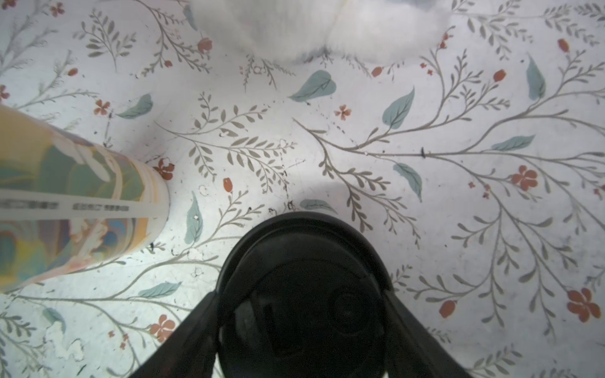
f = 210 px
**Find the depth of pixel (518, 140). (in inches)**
~5.6 in

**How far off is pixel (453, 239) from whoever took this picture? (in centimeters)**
~13.6 cm

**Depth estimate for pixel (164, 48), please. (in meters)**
~0.163 m

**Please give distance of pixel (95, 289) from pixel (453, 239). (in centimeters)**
~23.9 cm

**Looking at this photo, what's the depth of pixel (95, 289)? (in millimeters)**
~142 mm

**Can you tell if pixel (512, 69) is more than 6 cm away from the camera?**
Yep

